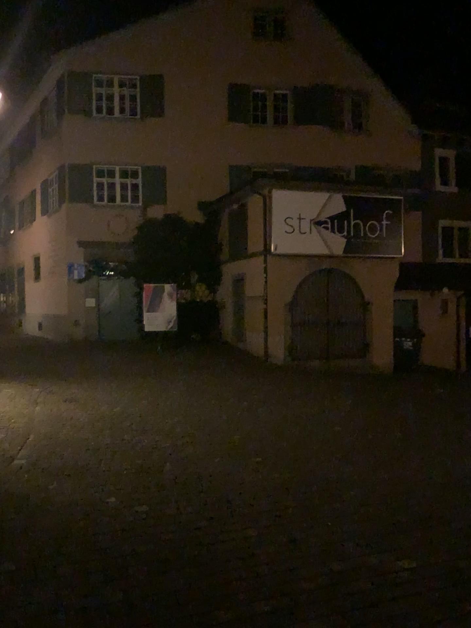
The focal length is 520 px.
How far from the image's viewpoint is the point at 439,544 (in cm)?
331

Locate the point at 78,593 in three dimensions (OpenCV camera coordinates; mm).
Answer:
(-766, 1406, 2564)

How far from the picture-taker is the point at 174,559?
2947 millimetres

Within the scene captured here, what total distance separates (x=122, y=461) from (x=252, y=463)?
1.16 meters

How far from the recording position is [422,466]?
4828mm

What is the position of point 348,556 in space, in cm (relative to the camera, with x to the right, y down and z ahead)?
(67, 147, 308)

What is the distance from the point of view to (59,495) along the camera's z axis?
12.4 feet

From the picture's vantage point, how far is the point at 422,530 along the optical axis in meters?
3.51

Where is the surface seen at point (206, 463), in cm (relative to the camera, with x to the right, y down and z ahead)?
(-25, 140, 468)

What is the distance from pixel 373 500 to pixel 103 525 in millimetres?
2003

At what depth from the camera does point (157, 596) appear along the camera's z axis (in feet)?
8.44

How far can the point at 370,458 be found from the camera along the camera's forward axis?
498 centimetres

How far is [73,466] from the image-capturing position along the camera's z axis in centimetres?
438

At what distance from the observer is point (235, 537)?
3268 mm

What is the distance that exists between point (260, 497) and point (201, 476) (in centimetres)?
62
